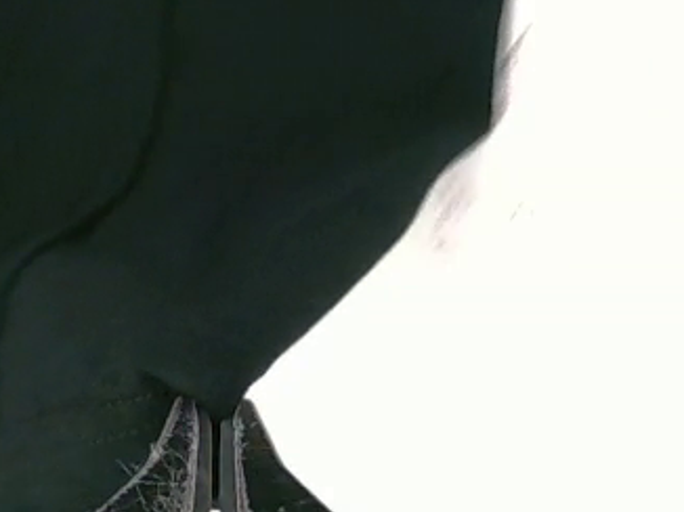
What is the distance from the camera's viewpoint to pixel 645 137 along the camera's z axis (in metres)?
0.269

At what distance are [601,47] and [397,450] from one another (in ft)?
0.492

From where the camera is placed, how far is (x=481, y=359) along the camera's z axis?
0.289 meters

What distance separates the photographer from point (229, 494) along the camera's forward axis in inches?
3.91

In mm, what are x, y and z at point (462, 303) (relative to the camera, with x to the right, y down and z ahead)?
(40, 17, 288)

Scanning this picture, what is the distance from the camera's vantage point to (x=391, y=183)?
283 mm

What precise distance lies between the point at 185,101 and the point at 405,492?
0.161 meters

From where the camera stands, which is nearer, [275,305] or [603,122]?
[603,122]

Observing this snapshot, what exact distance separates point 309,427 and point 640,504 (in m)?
0.115

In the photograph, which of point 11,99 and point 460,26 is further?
point 11,99

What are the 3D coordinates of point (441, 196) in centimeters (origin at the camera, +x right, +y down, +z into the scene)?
(3.3, -2.0, 28.4)

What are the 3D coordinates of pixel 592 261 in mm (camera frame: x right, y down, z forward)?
(80, 2, 277)

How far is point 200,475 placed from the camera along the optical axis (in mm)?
105

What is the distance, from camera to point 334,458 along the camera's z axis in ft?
1.002

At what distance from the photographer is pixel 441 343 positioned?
29.1 centimetres

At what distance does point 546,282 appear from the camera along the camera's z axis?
0.923 feet

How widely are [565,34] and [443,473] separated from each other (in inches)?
6.00

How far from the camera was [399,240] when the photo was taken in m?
0.289

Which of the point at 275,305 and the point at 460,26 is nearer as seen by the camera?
the point at 460,26

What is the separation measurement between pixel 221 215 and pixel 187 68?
0.052 meters
